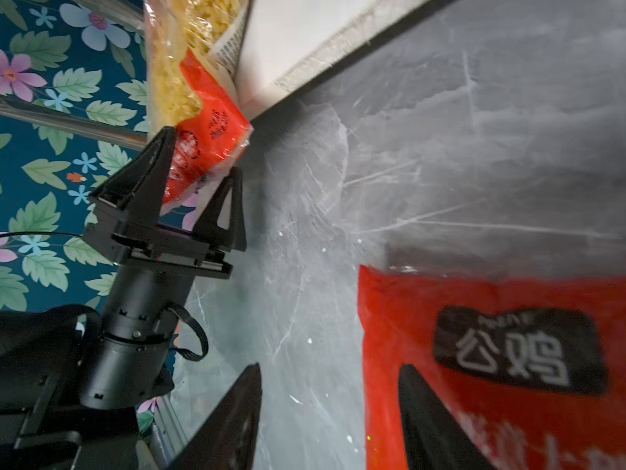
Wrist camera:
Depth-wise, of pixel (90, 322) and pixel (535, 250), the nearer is pixel (535, 250).
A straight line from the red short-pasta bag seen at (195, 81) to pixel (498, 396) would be 24.1 cm long.
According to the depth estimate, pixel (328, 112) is 23.7 cm from the camera.
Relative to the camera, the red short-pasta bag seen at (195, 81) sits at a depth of 19.3 cm.
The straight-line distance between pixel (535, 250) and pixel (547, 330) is 4.5 cm.
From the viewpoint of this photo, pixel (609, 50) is 10.1 cm away.
